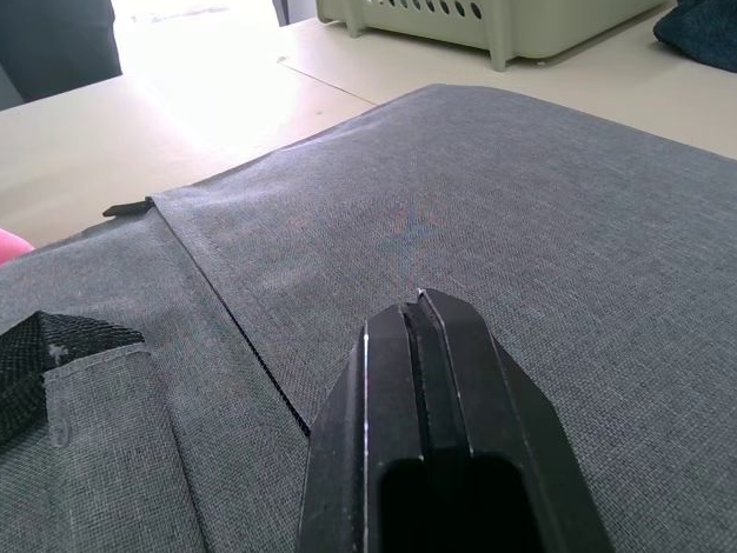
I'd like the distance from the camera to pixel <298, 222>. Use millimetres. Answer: around 161 millimetres
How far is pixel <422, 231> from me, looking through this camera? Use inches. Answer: around 5.9 inches
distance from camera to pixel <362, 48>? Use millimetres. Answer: around 498 millimetres
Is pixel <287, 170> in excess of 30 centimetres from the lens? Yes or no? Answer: no
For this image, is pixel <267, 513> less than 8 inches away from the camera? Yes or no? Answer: yes
